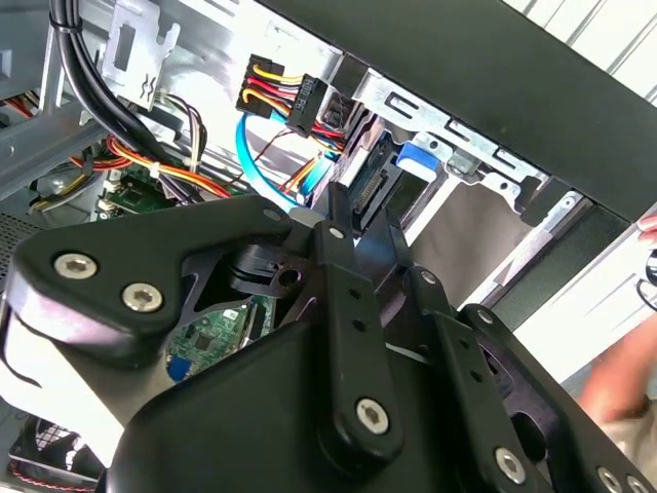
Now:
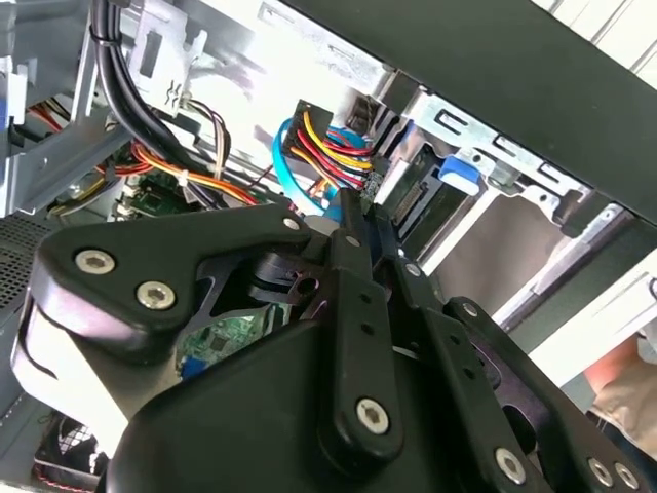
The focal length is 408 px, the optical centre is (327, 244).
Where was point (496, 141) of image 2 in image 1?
[449, 125]
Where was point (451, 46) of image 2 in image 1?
[395, 27]
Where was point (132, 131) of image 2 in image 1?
[101, 122]
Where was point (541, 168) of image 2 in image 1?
[496, 154]
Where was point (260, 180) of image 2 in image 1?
[241, 176]
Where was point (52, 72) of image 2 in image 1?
[29, 65]
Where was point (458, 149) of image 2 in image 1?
[414, 135]
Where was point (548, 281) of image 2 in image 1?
[512, 272]
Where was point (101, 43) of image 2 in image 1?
[61, 30]
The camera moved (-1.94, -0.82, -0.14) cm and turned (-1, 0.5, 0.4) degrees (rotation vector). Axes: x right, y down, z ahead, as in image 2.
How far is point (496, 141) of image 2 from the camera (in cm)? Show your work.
Same point in image 1: (449, 125)
Lens distortion: small
Corrected for the turn = (449, 125) rotated by (1, -0.5, -0.4) degrees = (445, 117)
Parallax in x = 445 - 496 = -51 px
Pixels from centre = 445 - 327 = 118 px
Depth = (focal length * move right - pixels from centre * move ahead) / parallax = (408 * (-1.94) - 118 * (-0.14)) / (-51) = (-791.52 - (-16.52)) / (-51) = -775 / (-51) = 15.2 cm
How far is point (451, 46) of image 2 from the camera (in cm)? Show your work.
Same point in image 1: (395, 27)
Lens distortion: small
Corrected for the turn = (395, 27) rotated by (1, -0.5, -0.4) degrees = (390, 18)
Parallax in x = 390 - 451 = -61 px
Pixels from centre = 390 - 327 = 63 px
Depth = (focal length * move right - pixels from centre * move ahead) / parallax = (408 * (-1.94) - 63 * (-0.14)) / (-61) = (-791.52 - (-8.82)) / (-61) = -782.7 / (-61) = 12.8 cm
